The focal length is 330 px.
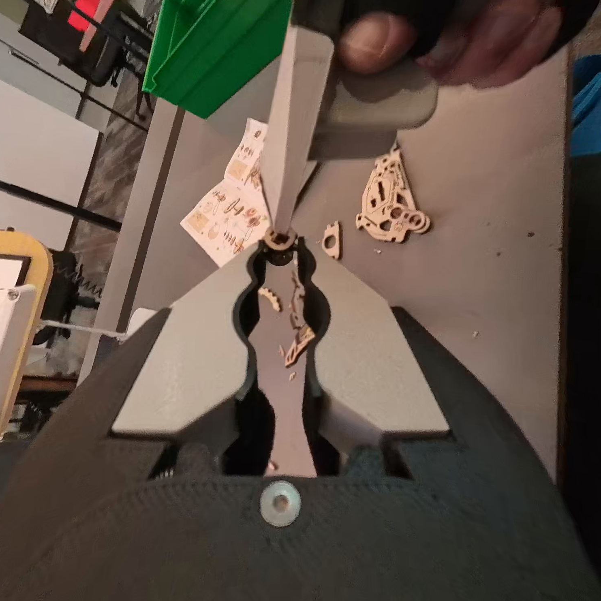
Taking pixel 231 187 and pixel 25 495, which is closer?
pixel 25 495

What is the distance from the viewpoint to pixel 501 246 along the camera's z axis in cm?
20.3

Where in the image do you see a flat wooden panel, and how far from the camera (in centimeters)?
[391,208], 25.2 centimeters

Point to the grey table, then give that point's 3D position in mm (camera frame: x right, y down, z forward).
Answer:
(484, 267), at (112, -22, 207)

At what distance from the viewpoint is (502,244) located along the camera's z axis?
0.202m

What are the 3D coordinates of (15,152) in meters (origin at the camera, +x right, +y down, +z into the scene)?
(-3.271, -1.705, 3.442)

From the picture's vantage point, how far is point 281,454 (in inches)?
11.06

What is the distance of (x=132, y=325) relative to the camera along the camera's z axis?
0.528m

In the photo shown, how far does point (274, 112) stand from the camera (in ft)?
0.358

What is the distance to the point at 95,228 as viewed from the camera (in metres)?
3.345

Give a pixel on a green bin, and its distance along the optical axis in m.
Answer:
(222, 14), 0.352 m

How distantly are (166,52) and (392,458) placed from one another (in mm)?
653

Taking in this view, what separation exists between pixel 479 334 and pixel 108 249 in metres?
3.303

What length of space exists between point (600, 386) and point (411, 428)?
0.155 metres

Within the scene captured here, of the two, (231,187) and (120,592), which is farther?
(231,187)

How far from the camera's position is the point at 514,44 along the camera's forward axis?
12.3 centimetres

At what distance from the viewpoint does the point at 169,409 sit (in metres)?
0.067

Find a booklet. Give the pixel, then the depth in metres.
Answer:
[231,208], 0.389 metres

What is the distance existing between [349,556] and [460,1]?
0.558 feet

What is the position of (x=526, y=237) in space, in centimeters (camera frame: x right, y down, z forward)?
(13.0, -3.8, 19.4)
